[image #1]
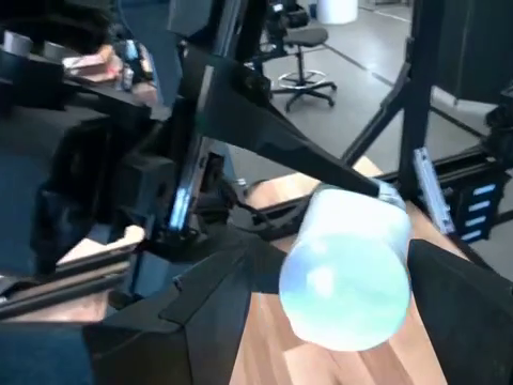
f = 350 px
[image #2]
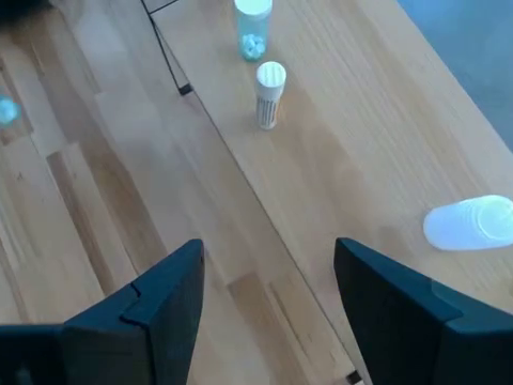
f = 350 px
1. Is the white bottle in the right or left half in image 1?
right
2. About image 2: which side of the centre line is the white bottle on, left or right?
right
